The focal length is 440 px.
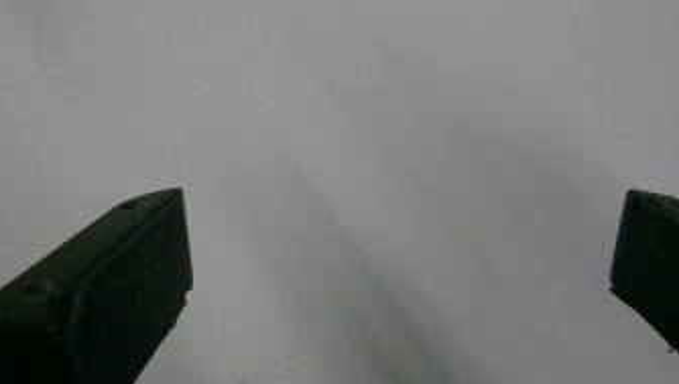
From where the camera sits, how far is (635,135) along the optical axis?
17.4cm

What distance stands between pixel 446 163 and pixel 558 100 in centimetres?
5.7

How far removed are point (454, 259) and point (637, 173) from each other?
3.24 inches

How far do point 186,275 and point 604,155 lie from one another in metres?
0.164

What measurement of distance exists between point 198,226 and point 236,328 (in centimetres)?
4.2

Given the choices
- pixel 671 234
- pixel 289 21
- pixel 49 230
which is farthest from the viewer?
pixel 289 21

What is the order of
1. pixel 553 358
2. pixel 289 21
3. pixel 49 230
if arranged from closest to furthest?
1. pixel 553 358
2. pixel 49 230
3. pixel 289 21

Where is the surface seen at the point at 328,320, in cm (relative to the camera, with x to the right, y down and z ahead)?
(-0.4, 4.6, 16.2)

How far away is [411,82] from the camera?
0.621 feet

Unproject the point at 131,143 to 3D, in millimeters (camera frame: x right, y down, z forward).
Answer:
(-88, -21, 191)

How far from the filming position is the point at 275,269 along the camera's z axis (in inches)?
6.67

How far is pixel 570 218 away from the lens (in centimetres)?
16.6

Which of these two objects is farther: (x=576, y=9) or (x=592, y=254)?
(x=576, y=9)

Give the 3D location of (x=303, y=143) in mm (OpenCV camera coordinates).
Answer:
(-14, -20, 185)

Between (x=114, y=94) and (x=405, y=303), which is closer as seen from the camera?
(x=405, y=303)

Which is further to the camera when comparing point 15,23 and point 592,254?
point 15,23

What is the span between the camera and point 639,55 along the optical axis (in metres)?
0.185

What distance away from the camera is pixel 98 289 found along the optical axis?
0.208 feet

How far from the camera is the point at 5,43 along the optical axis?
21.3 cm

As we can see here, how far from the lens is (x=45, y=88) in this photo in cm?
20.3

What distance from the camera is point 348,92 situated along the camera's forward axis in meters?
0.190

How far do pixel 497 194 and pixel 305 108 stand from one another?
0.284 ft

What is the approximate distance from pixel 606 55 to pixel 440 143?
0.087 m
